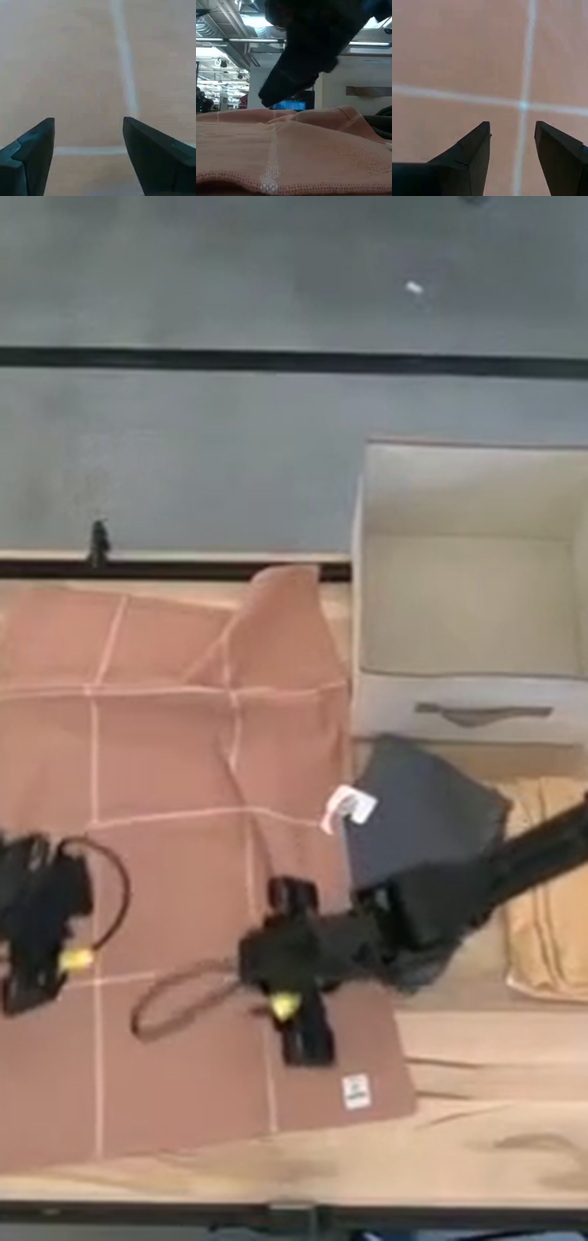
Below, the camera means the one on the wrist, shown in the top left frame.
Say the move that gets the fingers lined up with the salmon-pink towel at x=62, y=70.
That's 22 mm to the left and 22 mm up.
Quick check: fingertips to the salmon-pink towel at x=62, y=70, along the approach axis, how far?
Around 67 mm forward.
